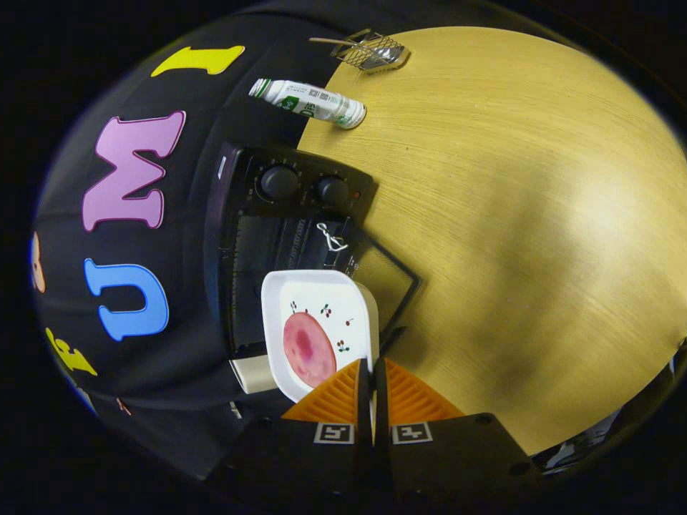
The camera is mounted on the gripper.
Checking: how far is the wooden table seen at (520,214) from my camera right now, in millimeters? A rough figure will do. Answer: 171 millimeters
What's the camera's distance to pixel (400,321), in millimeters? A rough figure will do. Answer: 289 millimeters
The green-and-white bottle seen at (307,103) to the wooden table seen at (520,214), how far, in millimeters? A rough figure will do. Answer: 327 millimeters
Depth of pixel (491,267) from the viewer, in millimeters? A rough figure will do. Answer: 198 millimeters
